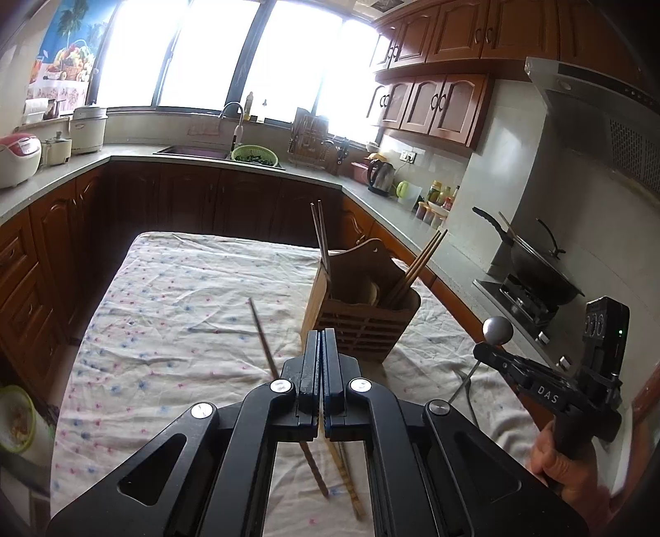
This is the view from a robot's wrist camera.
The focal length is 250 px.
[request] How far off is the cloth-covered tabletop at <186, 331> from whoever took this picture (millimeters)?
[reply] Roughly 337 millimeters from the viewpoint.
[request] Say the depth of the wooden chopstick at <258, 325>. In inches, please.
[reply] Depth: 15.7 inches.
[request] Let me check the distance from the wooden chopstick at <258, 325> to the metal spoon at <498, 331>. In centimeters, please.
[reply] About 34.0 centimeters.
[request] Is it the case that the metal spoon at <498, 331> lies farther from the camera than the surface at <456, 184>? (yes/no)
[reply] No.
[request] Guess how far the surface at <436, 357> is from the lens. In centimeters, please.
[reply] Roughly 44.3 centimeters.
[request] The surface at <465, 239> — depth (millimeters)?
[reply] About 978 millimeters from the camera.
